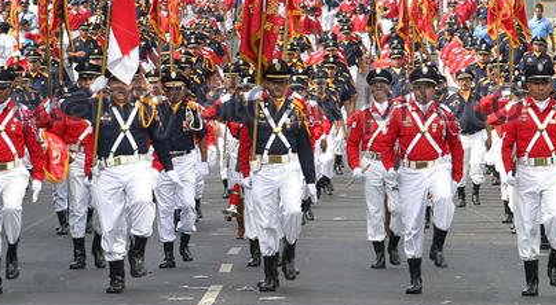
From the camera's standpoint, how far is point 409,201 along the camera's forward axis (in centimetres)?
1888

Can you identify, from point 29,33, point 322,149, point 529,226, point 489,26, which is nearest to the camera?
point 529,226

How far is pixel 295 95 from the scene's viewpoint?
19.6 meters

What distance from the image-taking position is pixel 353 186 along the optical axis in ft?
105

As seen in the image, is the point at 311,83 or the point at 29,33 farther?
the point at 29,33

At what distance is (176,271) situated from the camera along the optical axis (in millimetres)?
20314

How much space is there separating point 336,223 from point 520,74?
3.14 meters

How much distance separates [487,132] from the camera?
2819cm

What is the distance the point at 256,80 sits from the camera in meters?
19.9

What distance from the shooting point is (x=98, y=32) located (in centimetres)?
3652

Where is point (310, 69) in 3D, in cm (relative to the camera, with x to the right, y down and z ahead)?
(44, -114, 2918)

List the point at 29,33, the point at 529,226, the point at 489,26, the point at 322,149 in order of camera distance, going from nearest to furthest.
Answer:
the point at 529,226
the point at 322,149
the point at 489,26
the point at 29,33

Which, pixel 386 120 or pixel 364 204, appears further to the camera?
pixel 364 204

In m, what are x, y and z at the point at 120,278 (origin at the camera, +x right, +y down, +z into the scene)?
(-1.34, 1.07, 18.23)

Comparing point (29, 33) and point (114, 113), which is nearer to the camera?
point (114, 113)

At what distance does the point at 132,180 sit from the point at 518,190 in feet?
10.9

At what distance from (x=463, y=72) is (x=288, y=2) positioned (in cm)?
262

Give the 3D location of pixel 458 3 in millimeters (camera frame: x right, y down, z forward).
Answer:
(5051, -4167, 59559)

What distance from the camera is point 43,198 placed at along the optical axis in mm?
29670

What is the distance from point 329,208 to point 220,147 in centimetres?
396

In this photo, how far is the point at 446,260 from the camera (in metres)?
21.3

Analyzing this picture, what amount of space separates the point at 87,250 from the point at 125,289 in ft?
12.4

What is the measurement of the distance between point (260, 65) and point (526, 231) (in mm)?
3038
